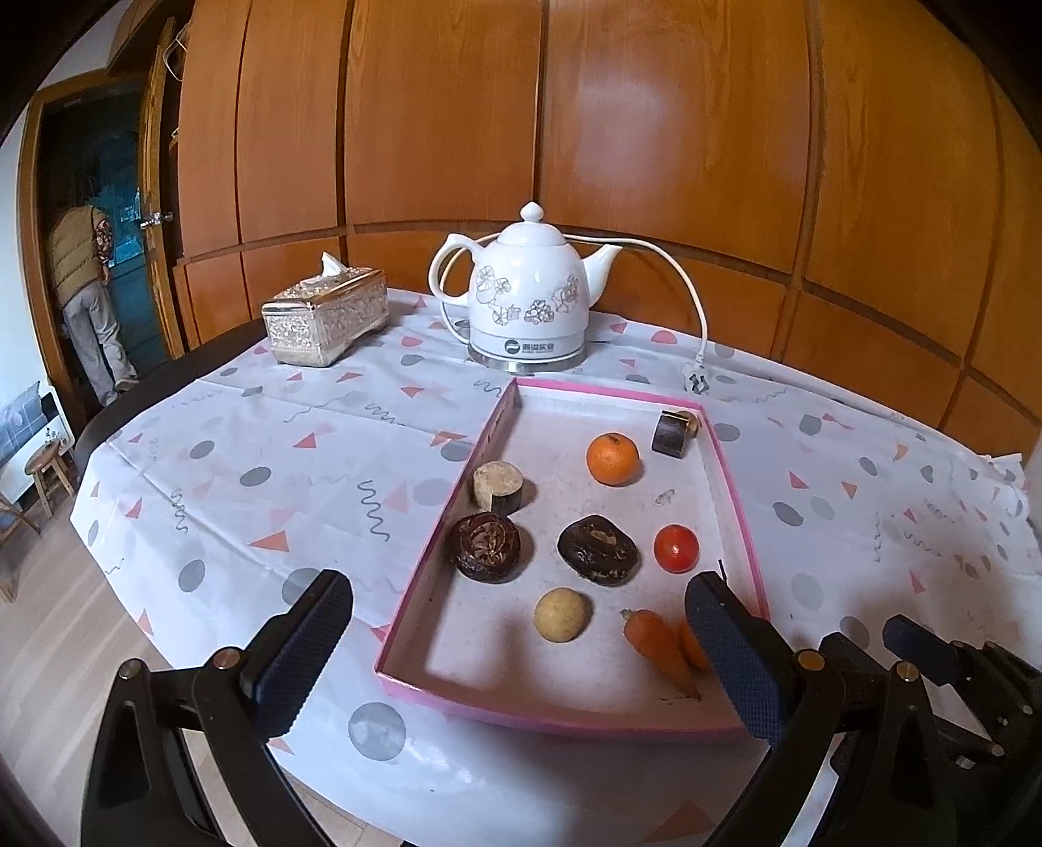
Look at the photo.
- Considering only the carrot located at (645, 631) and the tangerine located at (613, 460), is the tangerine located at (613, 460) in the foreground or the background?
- the background
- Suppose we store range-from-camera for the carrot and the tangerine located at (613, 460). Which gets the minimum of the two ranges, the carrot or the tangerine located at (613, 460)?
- the carrot
